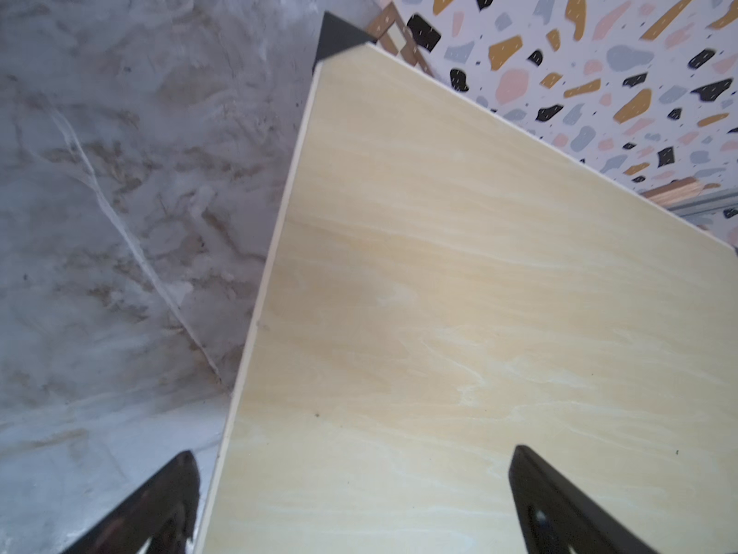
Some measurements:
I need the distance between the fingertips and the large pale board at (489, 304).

From the end effector fingertips to the large pale board it is 5.0 in.

